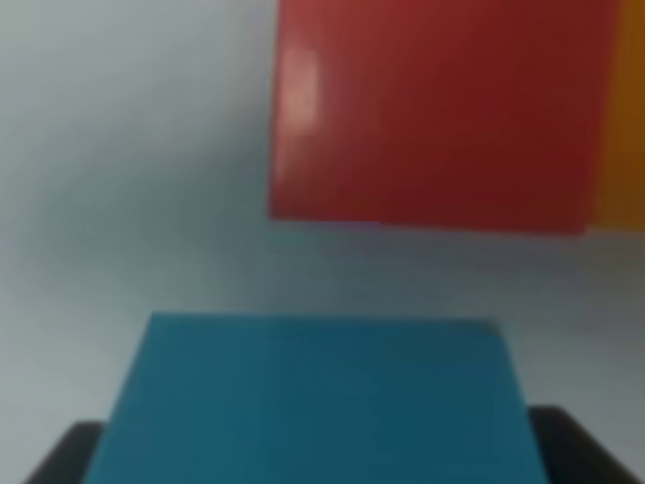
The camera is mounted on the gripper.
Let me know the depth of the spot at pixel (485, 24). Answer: 130 millimeters.
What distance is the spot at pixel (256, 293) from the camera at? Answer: I'd say 184 millimeters.
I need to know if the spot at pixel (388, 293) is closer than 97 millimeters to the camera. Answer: no
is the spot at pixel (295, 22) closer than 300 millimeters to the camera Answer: yes
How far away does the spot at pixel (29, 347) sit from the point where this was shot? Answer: The depth is 188 millimeters.
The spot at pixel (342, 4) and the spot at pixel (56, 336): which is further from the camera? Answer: I think the spot at pixel (56, 336).
